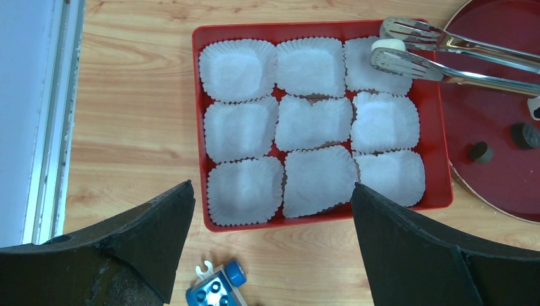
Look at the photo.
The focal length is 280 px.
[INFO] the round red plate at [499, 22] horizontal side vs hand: Right
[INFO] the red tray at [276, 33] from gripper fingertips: 0.220 m
